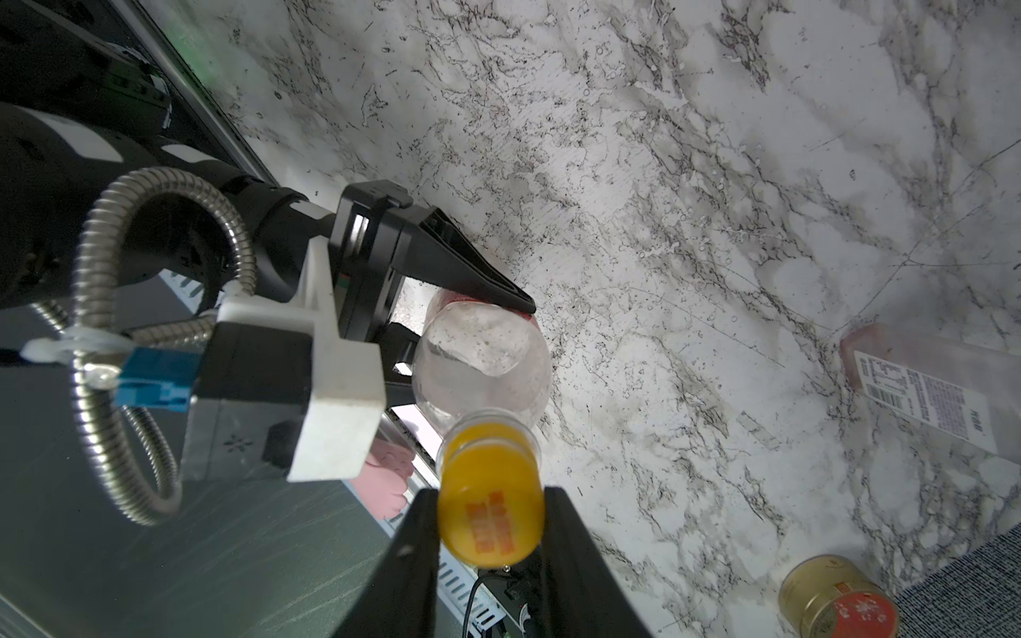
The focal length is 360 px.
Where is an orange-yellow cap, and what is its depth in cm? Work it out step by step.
Location: (491, 510)
Edge pixels: (439, 494), (543, 494)
Size in pixels = 543 - 439 = 104 px
True size ~ 2.5 cm
Distance from the camera = focal length * true size / size in pixels = 360 * 2.5 / 104 = 8.7 cm
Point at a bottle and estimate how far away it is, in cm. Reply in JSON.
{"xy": [916, 384], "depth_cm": 28.9}
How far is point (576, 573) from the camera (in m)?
0.066
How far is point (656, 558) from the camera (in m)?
0.393
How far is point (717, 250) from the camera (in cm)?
32.6
